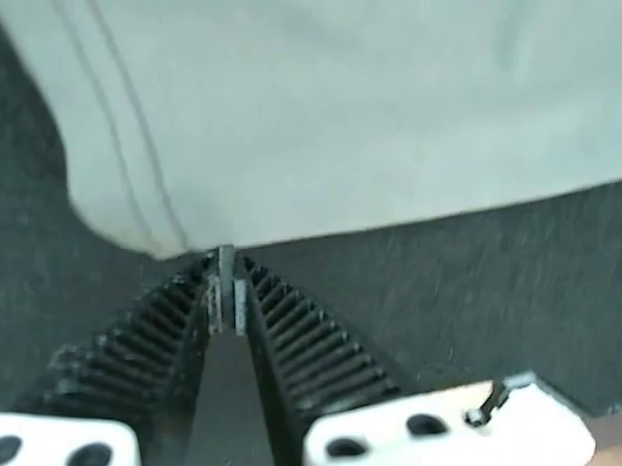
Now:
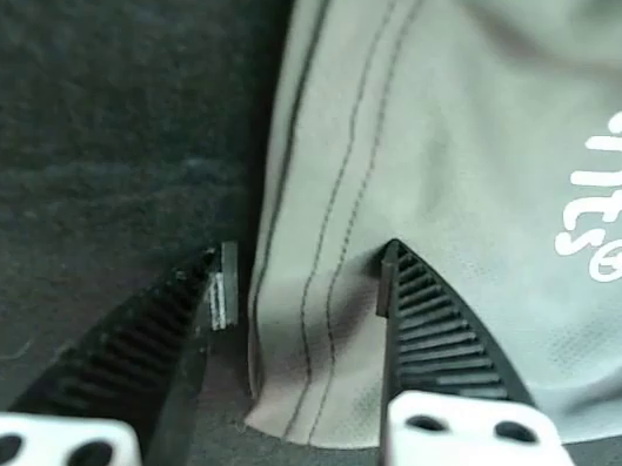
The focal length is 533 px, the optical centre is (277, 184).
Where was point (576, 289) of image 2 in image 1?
[406, 37]
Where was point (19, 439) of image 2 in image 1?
on the gripper
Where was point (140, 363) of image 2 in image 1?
on the gripper
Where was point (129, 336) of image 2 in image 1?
on the gripper
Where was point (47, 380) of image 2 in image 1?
on the gripper
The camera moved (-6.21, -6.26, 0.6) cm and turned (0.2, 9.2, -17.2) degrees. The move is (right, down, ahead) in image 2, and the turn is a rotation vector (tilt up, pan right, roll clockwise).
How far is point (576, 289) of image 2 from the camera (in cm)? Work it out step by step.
Match in image 1: (406, 37)
Lens distortion: small
With the camera's turn undone = (406, 37) rotated by (-0.2, -9.2, 17.2) degrees = (355, 74)
Parallax in x = 355 - 576 = -221 px
Pixels from centre = 355 - 277 = 78 px
Depth = (focal length * move right - pixels from centre * move ahead) / parallax = (533 * (-6.21) - 78 * 0.6) / (-221) = (-3309.93 - 46.8) / (-221) = -3356.73 / (-221) = 15.2 cm
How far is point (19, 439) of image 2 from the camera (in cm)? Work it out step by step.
Match in image 1: it moves with the camera, so can't triangulate
Depth ≈ 7.1 cm
